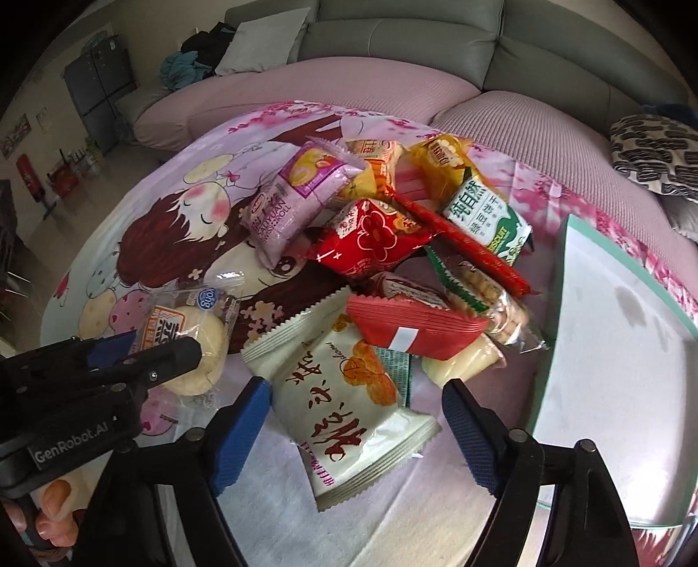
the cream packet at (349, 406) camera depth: 4.0 inches
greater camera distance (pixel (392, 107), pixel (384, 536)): Pixel (392, 107)
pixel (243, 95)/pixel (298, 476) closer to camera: Pixel (298, 476)
